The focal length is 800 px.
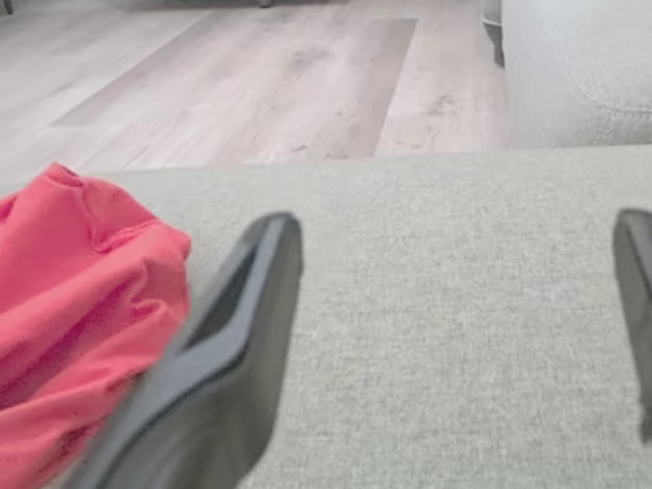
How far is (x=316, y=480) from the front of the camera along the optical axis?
255 millimetres

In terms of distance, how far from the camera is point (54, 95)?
2.009 metres

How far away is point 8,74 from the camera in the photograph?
2.207 metres

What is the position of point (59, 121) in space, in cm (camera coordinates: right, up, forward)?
(-56.9, 27.0, 182.5)

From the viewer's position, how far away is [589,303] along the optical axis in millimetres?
309

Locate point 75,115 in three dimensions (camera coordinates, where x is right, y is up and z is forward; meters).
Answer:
(-0.545, 0.290, 1.857)

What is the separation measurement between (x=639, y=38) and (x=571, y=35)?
9.7 centimetres

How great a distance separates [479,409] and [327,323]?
80 millimetres

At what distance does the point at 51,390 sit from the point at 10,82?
6.705 feet

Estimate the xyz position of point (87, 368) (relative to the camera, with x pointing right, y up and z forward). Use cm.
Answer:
(-7.8, -4.1, 28.9)

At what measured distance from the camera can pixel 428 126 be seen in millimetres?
1592

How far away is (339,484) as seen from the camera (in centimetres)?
25.2

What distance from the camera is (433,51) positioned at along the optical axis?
2078 millimetres

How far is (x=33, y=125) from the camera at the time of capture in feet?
5.977

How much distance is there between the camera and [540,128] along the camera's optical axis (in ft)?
2.565

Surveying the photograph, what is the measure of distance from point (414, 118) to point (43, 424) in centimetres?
142.4
